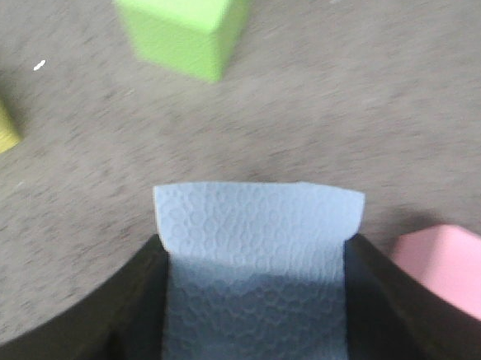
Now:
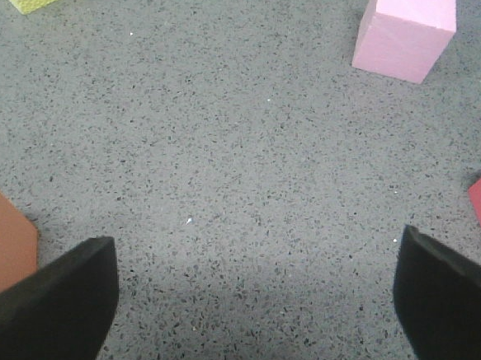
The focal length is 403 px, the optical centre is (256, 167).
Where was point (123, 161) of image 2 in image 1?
out of view
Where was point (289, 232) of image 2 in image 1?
out of view
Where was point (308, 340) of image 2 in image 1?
out of view
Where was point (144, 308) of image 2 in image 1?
out of view
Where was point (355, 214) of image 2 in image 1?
out of view
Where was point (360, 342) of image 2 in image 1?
out of view
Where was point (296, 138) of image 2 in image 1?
out of view
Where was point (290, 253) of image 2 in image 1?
out of view
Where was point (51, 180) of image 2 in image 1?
out of view
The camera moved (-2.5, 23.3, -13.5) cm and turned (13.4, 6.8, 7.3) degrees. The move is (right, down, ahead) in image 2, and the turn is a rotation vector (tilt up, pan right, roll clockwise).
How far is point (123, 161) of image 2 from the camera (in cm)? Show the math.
In image 1: out of view, so can't triangulate
Depth ≈ 29.1 cm
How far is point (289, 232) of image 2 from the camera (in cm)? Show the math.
In image 1: out of view, so can't triangulate
Depth ≈ 27.6 cm
